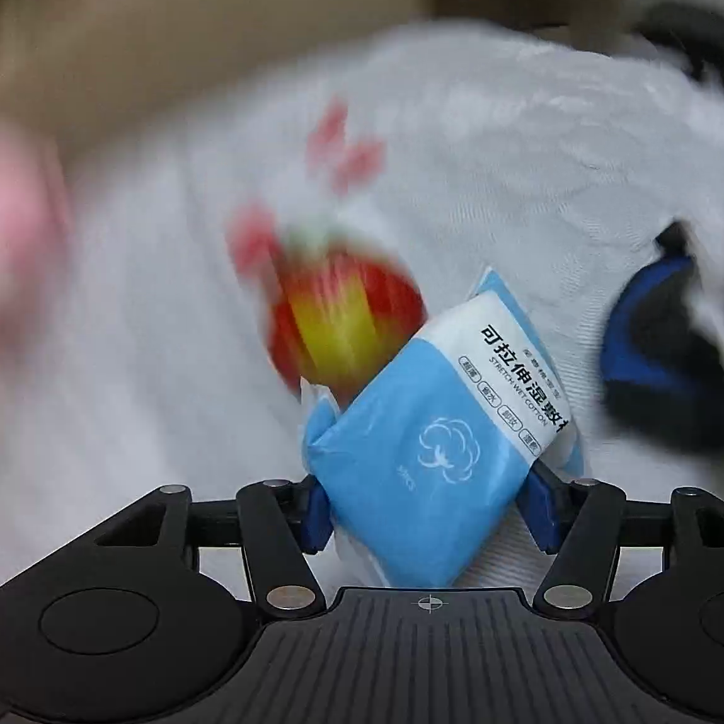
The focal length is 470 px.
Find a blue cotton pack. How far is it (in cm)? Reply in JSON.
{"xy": [430, 455], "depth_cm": 11.9}
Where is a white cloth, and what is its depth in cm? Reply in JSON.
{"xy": [542, 162], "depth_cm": 34.6}
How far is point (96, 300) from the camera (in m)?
0.355
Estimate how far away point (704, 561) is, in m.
0.063
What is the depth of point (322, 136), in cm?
36.8
